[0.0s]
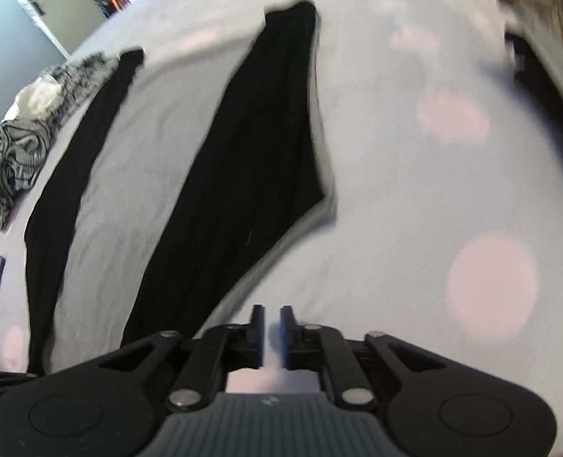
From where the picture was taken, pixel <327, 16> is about 36.4 centimeters away.
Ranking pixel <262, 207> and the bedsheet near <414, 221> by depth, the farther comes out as pixel <262, 207>.
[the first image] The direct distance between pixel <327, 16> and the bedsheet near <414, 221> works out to 36.7 centimeters.
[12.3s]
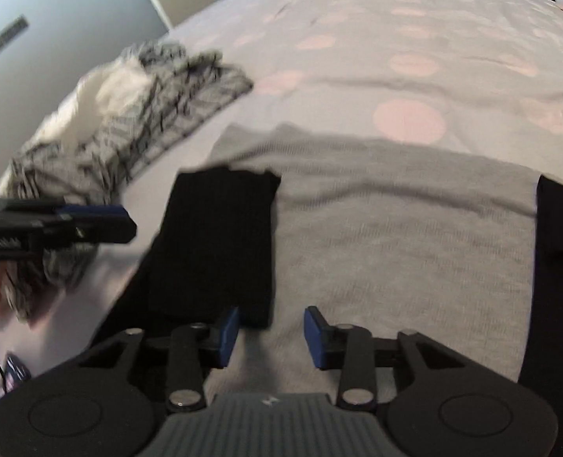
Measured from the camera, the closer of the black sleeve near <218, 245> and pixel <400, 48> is the black sleeve near <218, 245>.
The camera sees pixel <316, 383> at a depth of 14.9 centimeters.
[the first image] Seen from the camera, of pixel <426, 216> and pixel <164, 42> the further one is pixel <164, 42>.
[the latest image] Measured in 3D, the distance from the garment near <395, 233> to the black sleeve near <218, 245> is 12.1 centimeters.
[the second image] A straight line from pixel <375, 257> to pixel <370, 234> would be 1.8 centimeters long.
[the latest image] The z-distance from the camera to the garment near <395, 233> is 18.9 centimeters.
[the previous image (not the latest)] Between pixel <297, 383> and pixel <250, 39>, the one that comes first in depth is pixel <297, 383>.
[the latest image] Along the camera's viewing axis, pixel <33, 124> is 103.2 centimeters out.
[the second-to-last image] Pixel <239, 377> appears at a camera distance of 17.1 centimeters.
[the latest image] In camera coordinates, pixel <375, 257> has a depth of 18.4 centimeters.
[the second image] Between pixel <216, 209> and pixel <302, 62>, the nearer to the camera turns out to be pixel <216, 209>.
